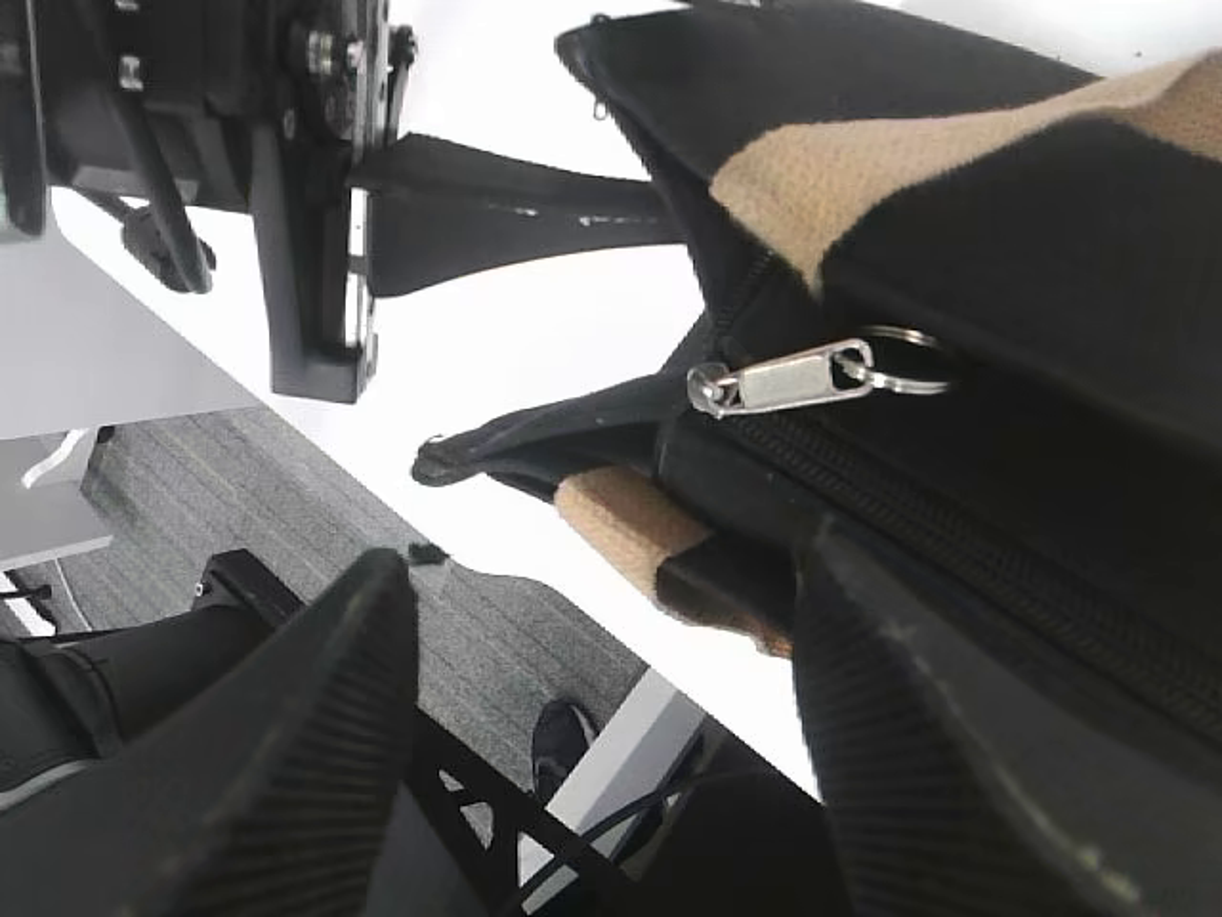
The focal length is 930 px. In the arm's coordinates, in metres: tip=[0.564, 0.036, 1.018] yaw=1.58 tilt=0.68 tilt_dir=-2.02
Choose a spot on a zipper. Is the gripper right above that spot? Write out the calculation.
Zipper: at (919, 522)
Spot straight below the gripper: (783, 530)
Gap right in the picture ≈ 0.023 m
Gap up in the picture ≈ 0.004 m
Picture right, in the arm's axes = (cos(yaw), sin(yaw)) = (cos(1.58), sin(1.58)) = (-0.009, 1.000)
Picture up, in the arm's axes = (-sin(yaw), cos(yaw)) = (-1.000, -0.009)
Move = gap right × picture right + gap up × picture up = 0.023 × (-0.009, 1.000) + 0.004 × (-1.000, -0.009) = (-0.004, 0.023) m
Goal = tip + move = (0.564, 0.036) + (-0.004, 0.023) = (0.560, 0.059) m
Length of the move = √((-0.004)² + 0.023²) = 0.023 m
Lined up (within 0.02 m)? 0.023 ≥ 0.02, so no
